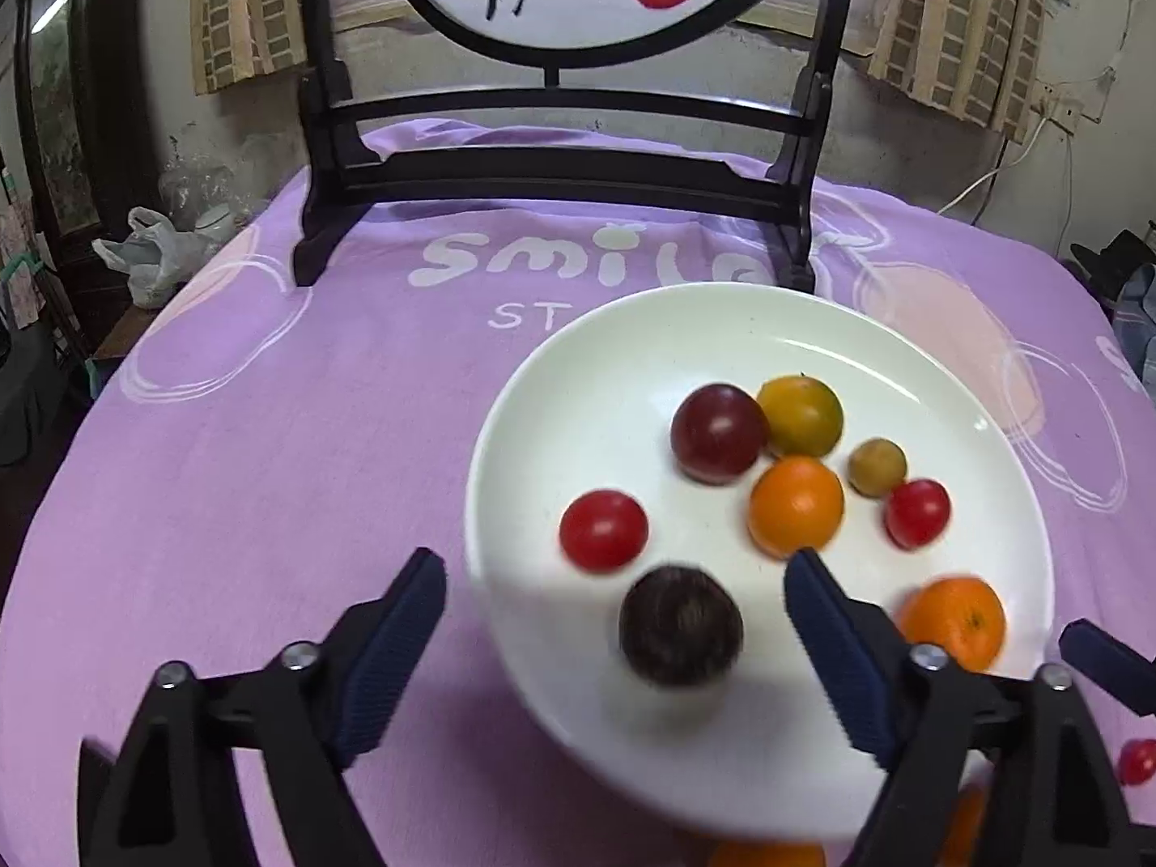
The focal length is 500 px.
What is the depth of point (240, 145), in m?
0.782
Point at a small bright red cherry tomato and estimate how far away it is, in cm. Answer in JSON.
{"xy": [605, 526], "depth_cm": 16.5}
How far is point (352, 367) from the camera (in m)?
0.240
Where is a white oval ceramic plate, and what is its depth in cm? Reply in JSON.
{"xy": [762, 760], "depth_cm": 13.4}
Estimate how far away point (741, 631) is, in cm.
15.3
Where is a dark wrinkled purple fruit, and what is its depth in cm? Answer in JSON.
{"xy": [682, 628], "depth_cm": 14.5}
